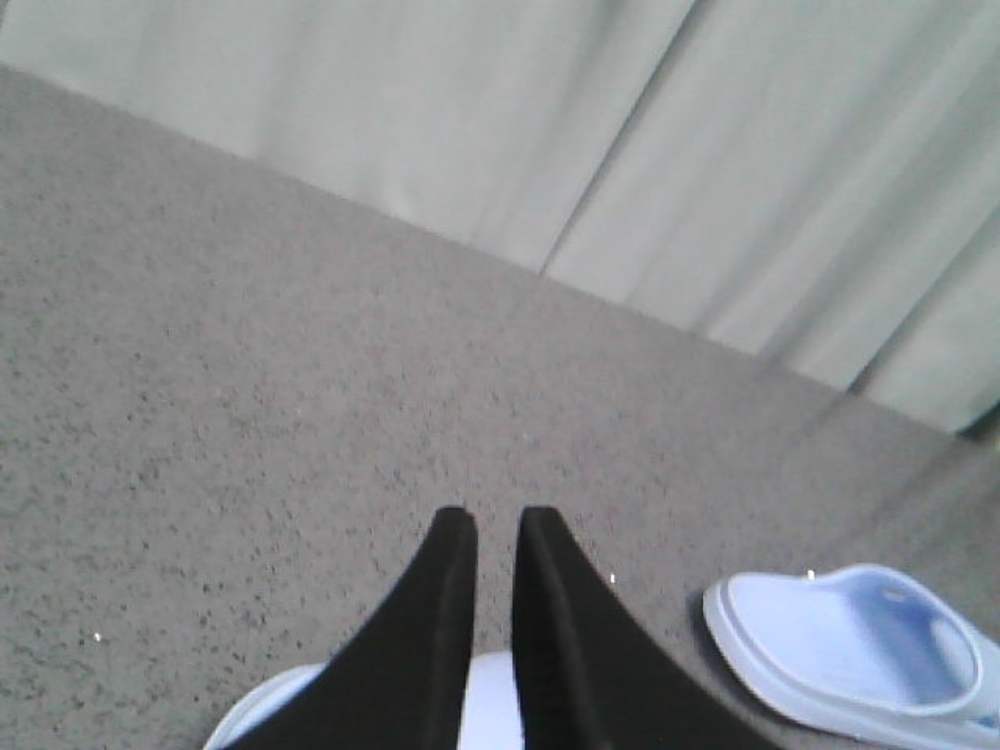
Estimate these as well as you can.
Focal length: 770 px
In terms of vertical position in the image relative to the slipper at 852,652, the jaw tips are further up.
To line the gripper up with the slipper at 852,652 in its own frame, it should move 20.0 centimetres to the right and 24.2 centimetres down.
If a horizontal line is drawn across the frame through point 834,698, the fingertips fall above it.
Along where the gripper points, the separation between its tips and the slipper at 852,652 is 24.7 centimetres.
